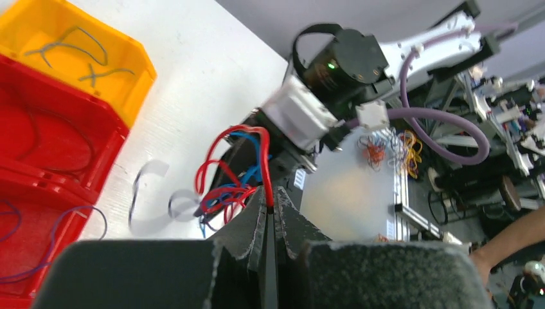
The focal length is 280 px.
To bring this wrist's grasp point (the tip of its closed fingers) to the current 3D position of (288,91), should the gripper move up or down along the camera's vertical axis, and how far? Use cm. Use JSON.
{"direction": "up", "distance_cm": 6.7}

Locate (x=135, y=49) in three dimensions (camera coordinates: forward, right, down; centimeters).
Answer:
(42.7, -21.7, -16.6)

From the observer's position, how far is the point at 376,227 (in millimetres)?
787

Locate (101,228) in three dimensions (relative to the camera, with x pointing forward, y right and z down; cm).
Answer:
(38.0, -24.1, 9.9)

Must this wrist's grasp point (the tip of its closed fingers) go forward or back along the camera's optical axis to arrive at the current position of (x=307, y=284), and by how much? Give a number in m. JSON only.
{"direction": "back", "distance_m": 0.116}

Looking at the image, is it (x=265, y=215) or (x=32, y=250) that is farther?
(x=32, y=250)

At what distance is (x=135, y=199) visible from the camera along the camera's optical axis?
420 millimetres

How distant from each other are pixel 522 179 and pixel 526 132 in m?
0.440

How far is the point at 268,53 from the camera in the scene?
747 millimetres

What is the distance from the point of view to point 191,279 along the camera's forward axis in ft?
0.102

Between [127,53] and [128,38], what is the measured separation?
0.025 meters

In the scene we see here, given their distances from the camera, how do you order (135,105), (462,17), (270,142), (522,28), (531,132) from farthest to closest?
(531,132) → (522,28) → (135,105) → (462,17) → (270,142)

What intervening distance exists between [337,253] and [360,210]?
0.775 meters

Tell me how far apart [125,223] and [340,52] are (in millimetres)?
367

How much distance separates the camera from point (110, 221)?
0.390 metres

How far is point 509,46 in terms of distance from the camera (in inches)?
84.60

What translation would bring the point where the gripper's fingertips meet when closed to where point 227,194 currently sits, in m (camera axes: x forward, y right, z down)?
(0.132, -0.047, 0.020)

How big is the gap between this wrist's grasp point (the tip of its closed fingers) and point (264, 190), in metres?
0.017

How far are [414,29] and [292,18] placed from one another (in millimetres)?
313

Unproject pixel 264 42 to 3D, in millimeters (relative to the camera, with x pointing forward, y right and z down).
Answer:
(749, -32, -308)

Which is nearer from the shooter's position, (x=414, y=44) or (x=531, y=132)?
(x=414, y=44)

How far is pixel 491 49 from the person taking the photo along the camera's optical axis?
0.383 metres

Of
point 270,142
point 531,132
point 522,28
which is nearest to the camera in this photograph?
point 270,142

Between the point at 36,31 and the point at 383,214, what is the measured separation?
0.869m

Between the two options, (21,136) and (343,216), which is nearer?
(21,136)

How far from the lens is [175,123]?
0.504 meters

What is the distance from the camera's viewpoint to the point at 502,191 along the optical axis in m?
2.545
